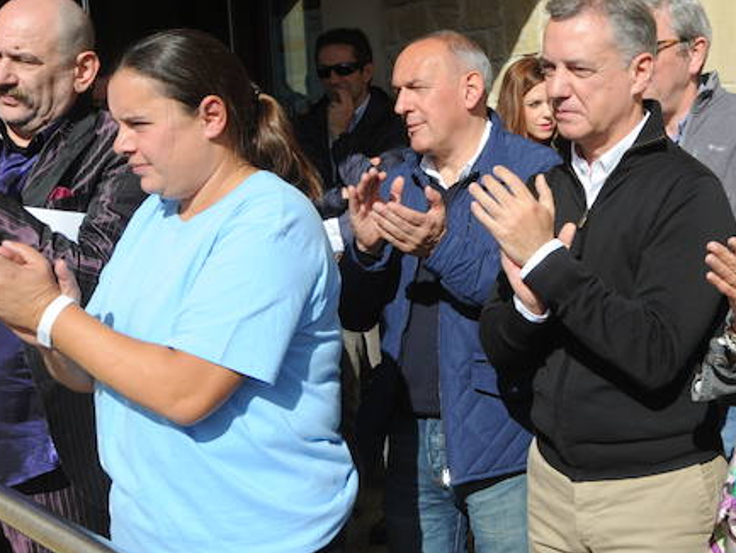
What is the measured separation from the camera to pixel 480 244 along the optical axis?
2815mm

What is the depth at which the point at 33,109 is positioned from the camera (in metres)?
3.04

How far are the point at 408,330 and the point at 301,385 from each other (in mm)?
803

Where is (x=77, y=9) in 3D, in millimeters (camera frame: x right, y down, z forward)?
(-708, -658, 3110)

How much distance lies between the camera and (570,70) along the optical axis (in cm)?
249

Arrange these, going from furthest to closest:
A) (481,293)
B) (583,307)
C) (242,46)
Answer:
(242,46), (481,293), (583,307)

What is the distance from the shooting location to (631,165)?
247cm

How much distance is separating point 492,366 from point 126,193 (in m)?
0.94

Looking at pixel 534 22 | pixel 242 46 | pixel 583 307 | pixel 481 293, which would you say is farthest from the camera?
pixel 242 46

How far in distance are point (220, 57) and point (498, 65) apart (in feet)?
10.8

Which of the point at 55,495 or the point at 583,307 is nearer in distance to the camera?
the point at 583,307

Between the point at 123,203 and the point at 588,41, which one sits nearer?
the point at 588,41

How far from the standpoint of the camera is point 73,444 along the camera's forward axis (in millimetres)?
3031

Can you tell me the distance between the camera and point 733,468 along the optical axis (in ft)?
7.54

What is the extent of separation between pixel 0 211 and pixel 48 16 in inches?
22.7

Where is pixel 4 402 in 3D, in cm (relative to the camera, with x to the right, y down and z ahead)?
(-84, 29, 299)

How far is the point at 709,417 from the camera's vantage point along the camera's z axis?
97.2 inches

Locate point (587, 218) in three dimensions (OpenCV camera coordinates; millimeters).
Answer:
(457, -121, 2510)

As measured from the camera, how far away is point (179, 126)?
2.34 meters

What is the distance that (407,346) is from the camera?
3.07 meters

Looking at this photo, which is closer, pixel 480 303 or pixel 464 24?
pixel 480 303

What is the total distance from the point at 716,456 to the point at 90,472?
59.5 inches

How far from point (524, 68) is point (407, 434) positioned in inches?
57.0
